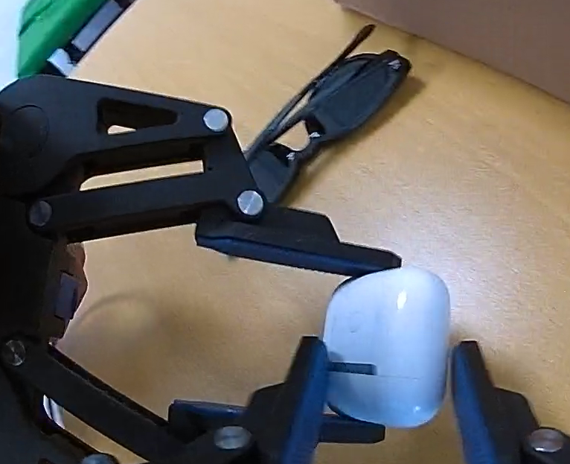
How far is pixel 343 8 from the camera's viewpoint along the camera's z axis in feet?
0.946

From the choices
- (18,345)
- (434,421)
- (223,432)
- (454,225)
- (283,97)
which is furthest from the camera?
(283,97)

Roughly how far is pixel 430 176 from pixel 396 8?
3.74 inches

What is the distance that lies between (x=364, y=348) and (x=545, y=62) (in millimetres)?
130

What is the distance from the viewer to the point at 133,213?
11.8cm

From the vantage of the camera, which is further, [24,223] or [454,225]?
[454,225]

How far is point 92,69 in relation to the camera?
52.5 cm

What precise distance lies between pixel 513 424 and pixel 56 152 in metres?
0.129

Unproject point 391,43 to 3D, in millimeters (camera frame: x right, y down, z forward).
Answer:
(58, -110, 247)

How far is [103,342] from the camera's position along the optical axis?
0.277 m

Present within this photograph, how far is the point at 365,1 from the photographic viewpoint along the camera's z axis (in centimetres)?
23.6

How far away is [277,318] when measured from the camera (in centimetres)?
21.1

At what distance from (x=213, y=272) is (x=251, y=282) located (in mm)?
28

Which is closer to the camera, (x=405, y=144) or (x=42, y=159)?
(x=42, y=159)

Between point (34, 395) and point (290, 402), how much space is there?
0.075 meters

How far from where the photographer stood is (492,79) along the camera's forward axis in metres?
0.199

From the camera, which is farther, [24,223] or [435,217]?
[435,217]

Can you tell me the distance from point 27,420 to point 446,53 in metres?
0.245

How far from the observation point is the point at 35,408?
108mm

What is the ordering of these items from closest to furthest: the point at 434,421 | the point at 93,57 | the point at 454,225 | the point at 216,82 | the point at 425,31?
the point at 434,421, the point at 454,225, the point at 425,31, the point at 216,82, the point at 93,57

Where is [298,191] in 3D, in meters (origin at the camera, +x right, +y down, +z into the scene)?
(0.007, -0.021, 0.237)

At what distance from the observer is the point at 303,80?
0.274 m

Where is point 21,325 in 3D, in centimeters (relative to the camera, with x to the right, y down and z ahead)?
(-7.1, 2.4, 10.6)
